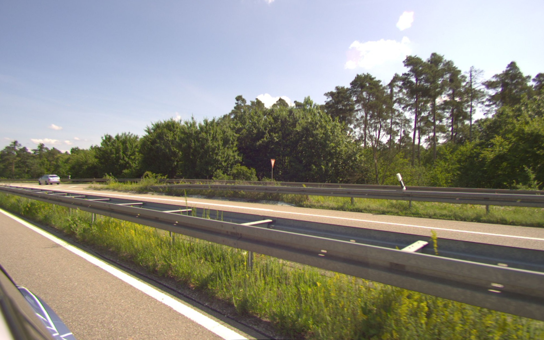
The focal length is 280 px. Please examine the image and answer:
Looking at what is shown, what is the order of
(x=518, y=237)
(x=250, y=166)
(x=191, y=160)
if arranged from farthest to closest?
(x=250, y=166), (x=191, y=160), (x=518, y=237)

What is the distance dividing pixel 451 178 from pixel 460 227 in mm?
35570

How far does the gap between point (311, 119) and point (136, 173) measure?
27344 mm

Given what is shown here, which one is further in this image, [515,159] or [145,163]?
[145,163]

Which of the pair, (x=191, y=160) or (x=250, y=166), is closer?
(x=191, y=160)

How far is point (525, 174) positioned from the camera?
17600 mm

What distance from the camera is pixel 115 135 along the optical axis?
4580 centimetres

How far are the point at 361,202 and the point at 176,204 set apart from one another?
805cm

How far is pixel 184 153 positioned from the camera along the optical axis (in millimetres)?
34318

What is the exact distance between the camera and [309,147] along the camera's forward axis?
34054mm

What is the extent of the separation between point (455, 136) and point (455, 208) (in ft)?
203

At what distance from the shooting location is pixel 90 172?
158ft

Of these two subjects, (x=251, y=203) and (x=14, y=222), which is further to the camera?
(x=251, y=203)

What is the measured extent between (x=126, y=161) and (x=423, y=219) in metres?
44.6

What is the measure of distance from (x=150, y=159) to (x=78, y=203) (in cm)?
3366

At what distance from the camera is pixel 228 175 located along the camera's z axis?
3421 cm

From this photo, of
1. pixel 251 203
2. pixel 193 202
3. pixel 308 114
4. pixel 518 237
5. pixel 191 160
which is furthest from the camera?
pixel 308 114

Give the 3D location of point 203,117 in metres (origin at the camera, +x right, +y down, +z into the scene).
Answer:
(-8.22, -6.42, 36.21)

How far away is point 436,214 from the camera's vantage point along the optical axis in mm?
8134

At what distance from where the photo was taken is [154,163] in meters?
39.1

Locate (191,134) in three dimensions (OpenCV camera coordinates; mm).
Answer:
(-8884, -3946, 33095)

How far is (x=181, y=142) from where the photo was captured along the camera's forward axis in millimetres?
33032

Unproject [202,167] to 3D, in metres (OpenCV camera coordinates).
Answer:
(-7.66, -0.12, 33.08)
